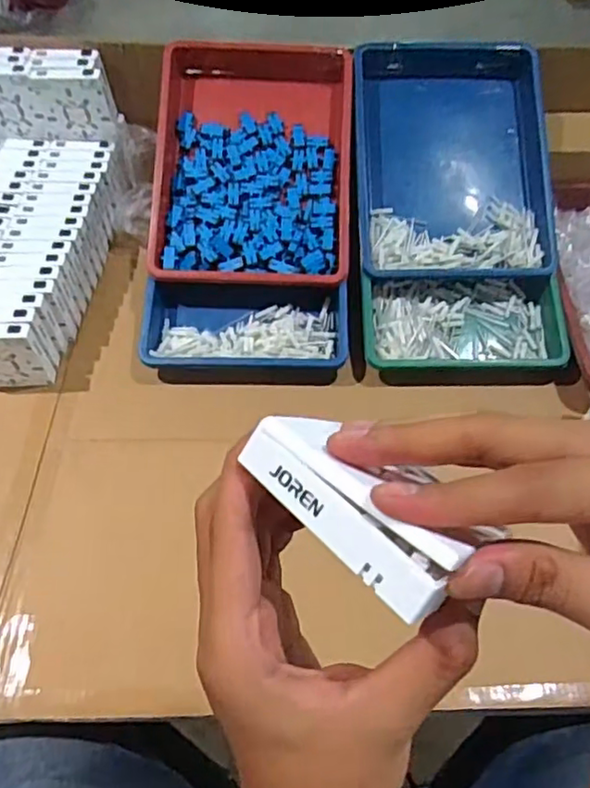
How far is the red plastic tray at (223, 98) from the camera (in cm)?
75.0
